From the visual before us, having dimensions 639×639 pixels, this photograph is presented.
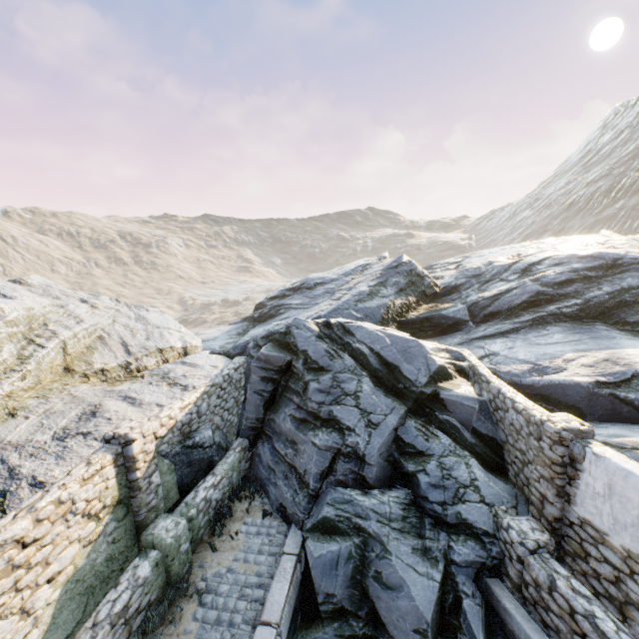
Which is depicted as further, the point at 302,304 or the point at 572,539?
the point at 302,304

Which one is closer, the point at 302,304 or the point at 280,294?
the point at 302,304

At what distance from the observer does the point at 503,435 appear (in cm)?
820

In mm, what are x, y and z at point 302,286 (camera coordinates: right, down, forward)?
(-1033, -1978, 18891)

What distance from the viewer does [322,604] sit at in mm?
6359

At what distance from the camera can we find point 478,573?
650 centimetres

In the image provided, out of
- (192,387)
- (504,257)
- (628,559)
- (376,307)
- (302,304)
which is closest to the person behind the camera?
(628,559)

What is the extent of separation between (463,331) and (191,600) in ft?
42.9

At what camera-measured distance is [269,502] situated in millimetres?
8875

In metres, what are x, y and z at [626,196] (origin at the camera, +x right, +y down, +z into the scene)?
(69.43, -27.88, 72.25)

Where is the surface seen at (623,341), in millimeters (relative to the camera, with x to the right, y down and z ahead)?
(10542, 779, 11078)

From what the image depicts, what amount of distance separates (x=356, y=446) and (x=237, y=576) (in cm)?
368

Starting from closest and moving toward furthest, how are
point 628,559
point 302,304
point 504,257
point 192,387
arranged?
point 628,559 < point 192,387 < point 302,304 < point 504,257

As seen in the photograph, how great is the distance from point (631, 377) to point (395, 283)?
8.84 meters

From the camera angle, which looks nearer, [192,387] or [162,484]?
[162,484]

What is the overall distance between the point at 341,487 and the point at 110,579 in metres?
4.92

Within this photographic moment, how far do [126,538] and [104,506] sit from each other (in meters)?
1.08

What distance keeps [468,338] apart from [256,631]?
11.9m

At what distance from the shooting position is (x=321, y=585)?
6.40 metres

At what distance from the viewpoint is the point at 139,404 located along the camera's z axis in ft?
31.5

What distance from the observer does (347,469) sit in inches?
300

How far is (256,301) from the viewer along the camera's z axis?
78.9 metres

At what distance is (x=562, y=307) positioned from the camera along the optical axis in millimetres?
13500
